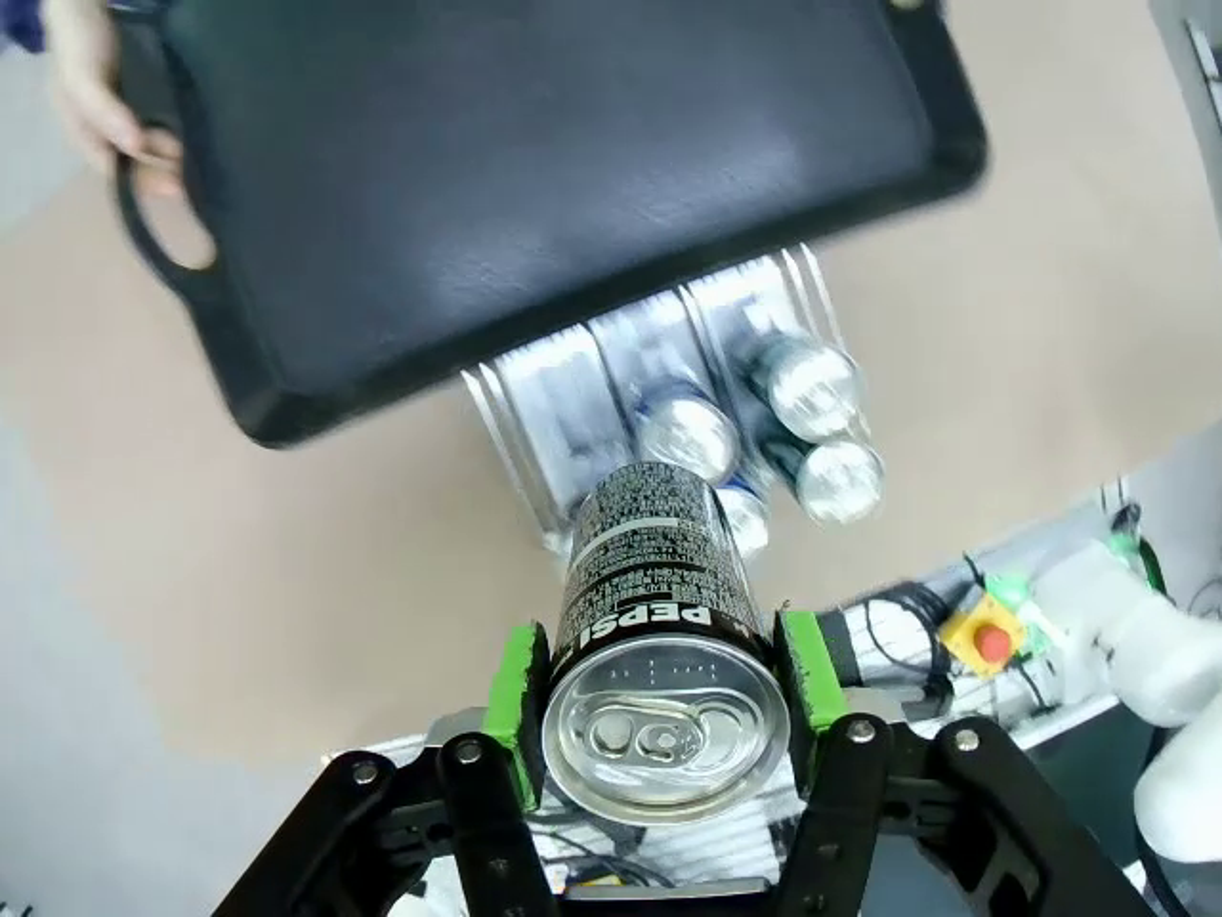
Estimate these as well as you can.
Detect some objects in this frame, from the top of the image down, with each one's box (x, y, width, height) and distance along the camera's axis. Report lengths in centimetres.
clear plastic organizer: [464, 245, 384, 311], 50.0 cm
yellow emergency stop button: [939, 594, 86, 84], 62.5 cm

